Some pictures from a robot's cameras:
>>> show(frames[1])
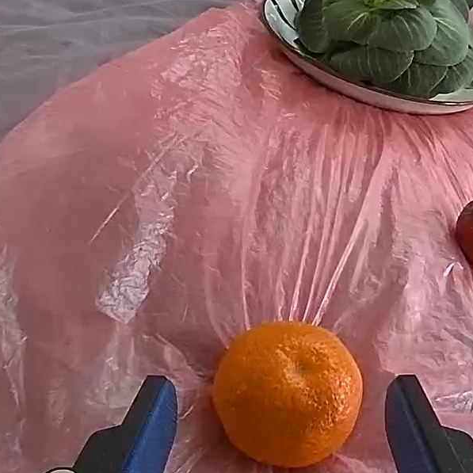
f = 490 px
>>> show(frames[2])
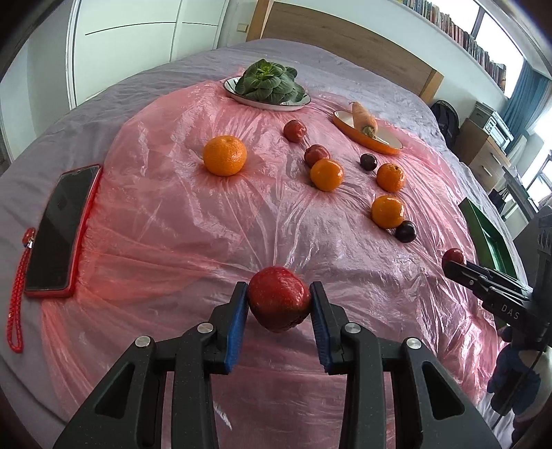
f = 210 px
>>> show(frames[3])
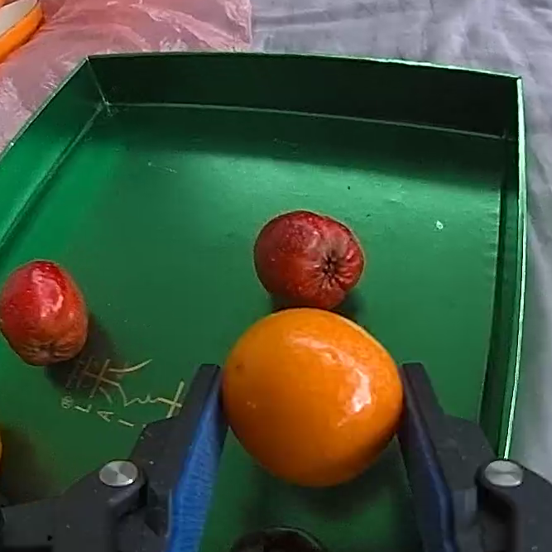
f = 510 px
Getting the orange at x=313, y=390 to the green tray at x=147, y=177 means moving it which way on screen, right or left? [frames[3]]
left
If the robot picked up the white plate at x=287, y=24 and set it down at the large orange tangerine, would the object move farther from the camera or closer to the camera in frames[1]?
closer
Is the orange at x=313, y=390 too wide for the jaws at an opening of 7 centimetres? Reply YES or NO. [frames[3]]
NO
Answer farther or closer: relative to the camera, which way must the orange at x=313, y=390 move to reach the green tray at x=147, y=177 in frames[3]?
farther
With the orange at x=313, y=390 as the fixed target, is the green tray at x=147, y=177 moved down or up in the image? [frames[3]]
down
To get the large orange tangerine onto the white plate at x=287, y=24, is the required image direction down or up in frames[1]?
up
